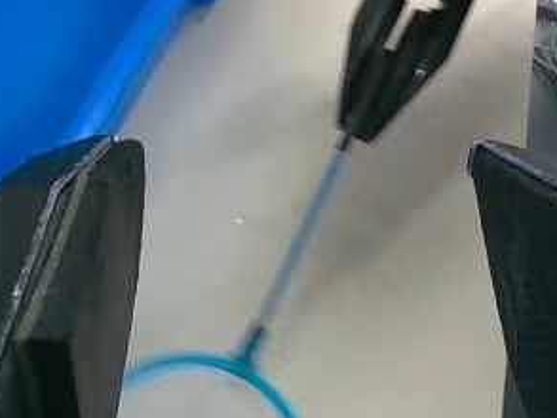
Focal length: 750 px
### Pixel [514, 348] — depth in mm? Just the number.
89

### Pixel [265, 314] — depth in mm? Just the number.
261

### Pixel [223, 27] — depth in mm? Just the number.
325

